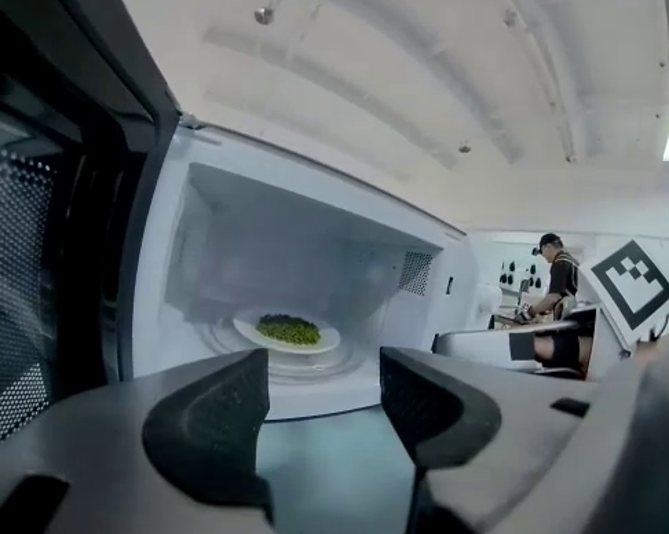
Prompt: Is the white plate at (x=288, y=339) more in the foreground than point (x=145, y=207)? Write 1 for yes and 0 for no.
Response: 0

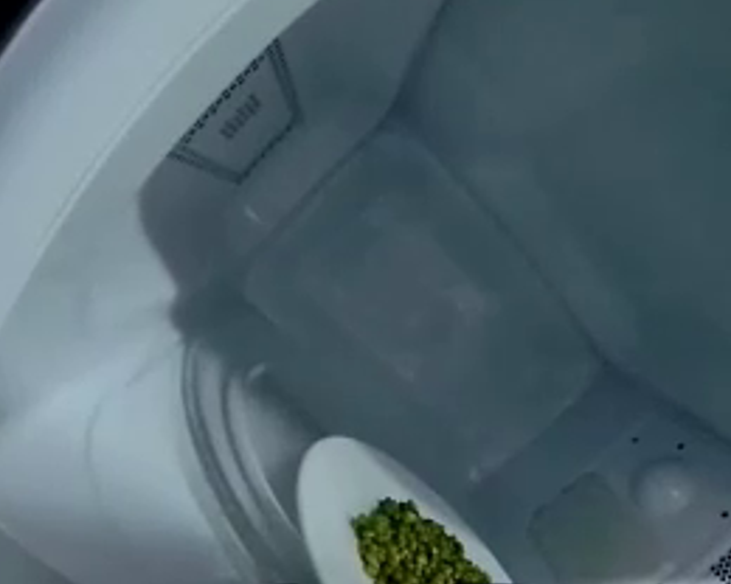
Prompt: Is point (x=350, y=153) more in the foreground than point (x=96, y=537)? Write 1 for yes and 0 for no.
Response: 0

